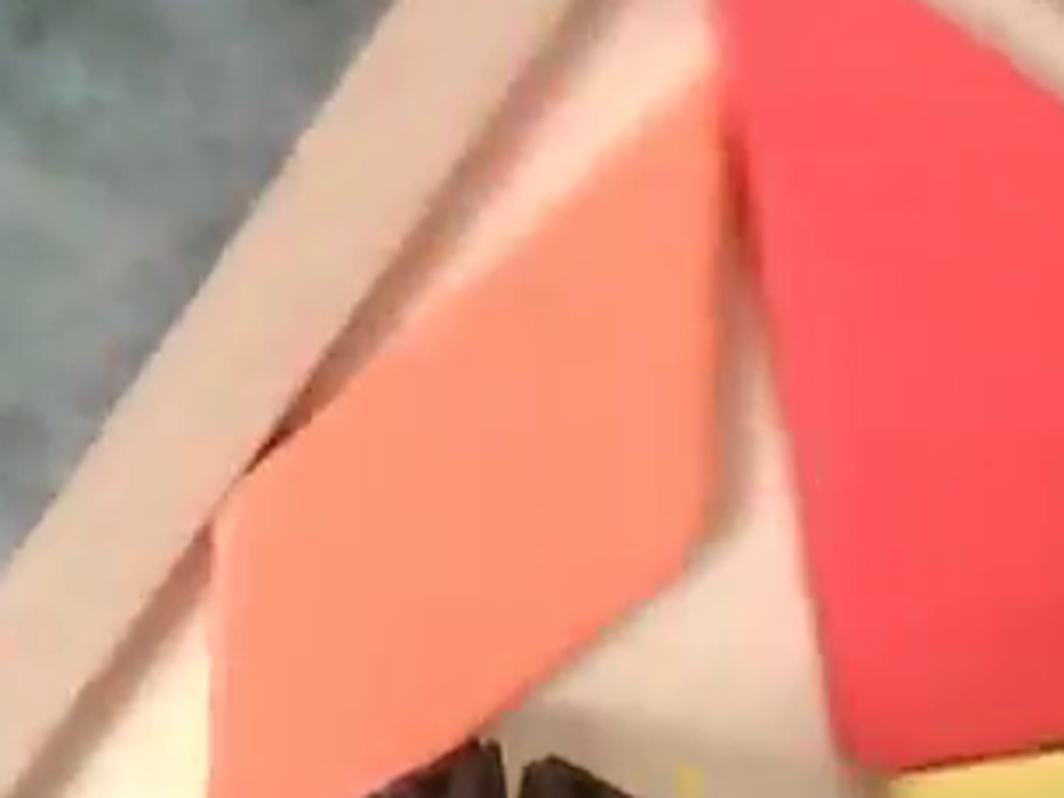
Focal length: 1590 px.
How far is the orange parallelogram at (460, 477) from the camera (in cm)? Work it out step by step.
True span ≈ 2.8 cm
Endpoints: (361, 365), (597, 632)
Span in pixels = √((597 − 361)² + (632 − 365)²) = 356 px
Depth = focal length × true span / span in pixels = 1590 × 2.8 / 356 = 12.5 cm
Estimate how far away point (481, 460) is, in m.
0.12
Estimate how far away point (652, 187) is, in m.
0.12
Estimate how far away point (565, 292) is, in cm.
12.1
